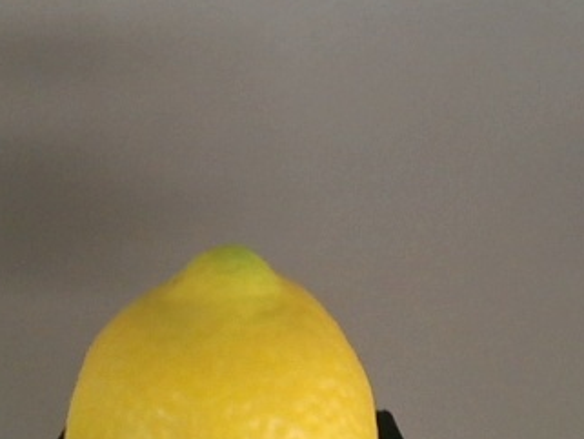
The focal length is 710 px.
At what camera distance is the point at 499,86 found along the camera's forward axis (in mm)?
455

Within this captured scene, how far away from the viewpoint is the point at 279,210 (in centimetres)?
46.3

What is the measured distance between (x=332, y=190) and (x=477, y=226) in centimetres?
10.7

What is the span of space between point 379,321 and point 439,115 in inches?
5.92

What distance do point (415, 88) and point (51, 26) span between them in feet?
0.74

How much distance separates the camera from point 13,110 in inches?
16.46

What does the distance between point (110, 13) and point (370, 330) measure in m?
0.28

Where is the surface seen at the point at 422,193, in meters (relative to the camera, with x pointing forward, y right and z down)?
(0.474, 0.088, -0.017)

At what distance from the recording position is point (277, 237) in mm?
470

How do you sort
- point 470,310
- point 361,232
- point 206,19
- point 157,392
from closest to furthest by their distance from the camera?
point 157,392 < point 206,19 < point 361,232 < point 470,310

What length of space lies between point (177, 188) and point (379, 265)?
14.7 cm

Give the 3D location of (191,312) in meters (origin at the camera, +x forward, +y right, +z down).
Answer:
(0.136, -0.019, 0.018)

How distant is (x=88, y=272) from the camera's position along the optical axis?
18.12 inches

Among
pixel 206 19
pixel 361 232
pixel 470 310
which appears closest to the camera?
pixel 206 19

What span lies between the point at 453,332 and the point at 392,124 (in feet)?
0.53

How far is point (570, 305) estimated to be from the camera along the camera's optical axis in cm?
52.0

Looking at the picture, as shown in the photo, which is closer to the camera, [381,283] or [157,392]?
[157,392]

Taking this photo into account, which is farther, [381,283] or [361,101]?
[381,283]

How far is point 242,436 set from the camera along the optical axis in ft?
0.39

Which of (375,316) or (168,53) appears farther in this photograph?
(375,316)

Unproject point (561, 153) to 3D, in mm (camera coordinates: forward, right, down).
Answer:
(477, 182, -45)

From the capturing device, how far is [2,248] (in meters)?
0.45

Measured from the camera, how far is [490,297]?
0.51 metres
